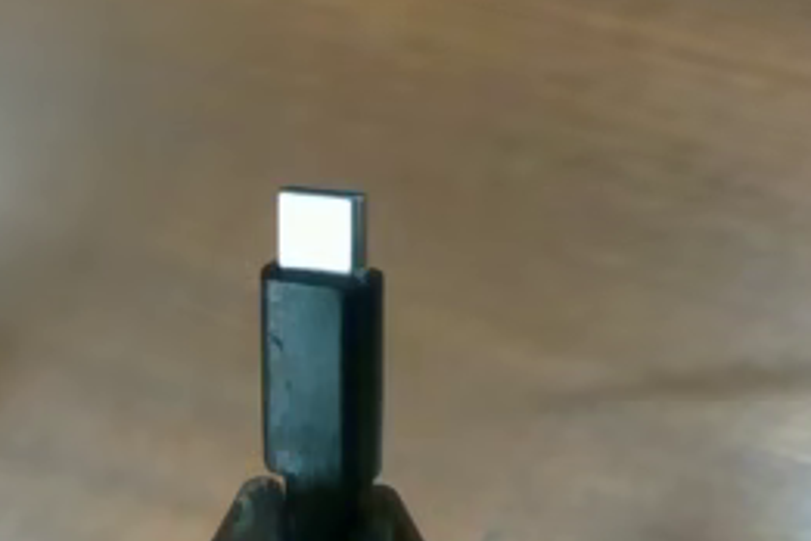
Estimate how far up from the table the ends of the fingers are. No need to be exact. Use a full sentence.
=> To bring its tips level with the table, the hand must descend 22 cm.
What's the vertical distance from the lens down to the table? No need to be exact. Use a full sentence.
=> The camera is 31 cm above the table.
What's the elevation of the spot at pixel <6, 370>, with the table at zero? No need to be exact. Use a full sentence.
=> The spot at pixel <6, 370> is 0 cm above the table.
